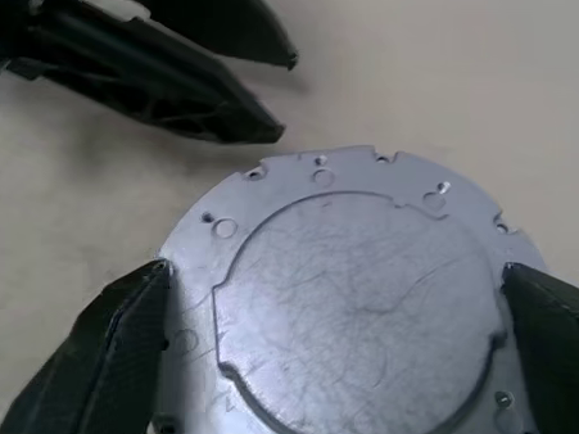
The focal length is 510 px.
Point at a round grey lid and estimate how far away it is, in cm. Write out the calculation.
Pixel: (343, 374)
Edges: (168, 329), (510, 331)
Size in the image = sqrt((510 - 168)^2 + (331 - 329)^2) = 342 px
Real size: about 6.5 cm
Depth = focal length * real size / size in the image = 510 * 6.5 / 342 = 9.7 cm
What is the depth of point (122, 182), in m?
0.16
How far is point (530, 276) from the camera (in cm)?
9.2
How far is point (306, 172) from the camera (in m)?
0.11
